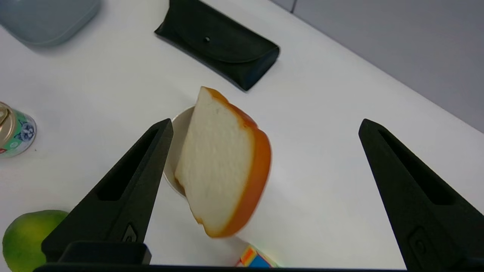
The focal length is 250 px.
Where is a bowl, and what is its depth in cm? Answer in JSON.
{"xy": [180, 122], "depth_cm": 28.4}
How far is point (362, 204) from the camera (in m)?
0.332
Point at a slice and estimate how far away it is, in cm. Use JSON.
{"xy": [224, 163], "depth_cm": 19.9}
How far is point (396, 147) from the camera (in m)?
0.101
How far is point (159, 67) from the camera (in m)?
0.367
